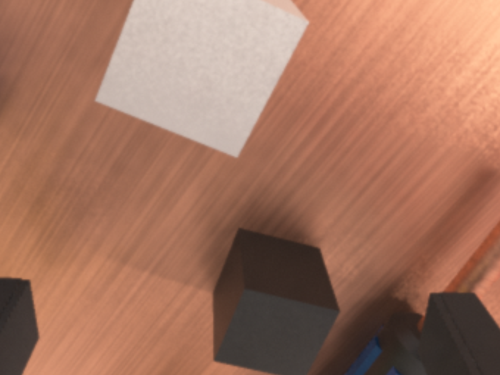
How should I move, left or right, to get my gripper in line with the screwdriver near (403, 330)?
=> I'm going with right.
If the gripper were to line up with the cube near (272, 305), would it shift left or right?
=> Easy: right.
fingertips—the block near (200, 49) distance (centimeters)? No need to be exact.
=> I estimate 7 cm.
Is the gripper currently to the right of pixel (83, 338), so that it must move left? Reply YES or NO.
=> YES
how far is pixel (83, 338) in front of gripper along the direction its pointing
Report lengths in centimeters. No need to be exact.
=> 2 cm forward.
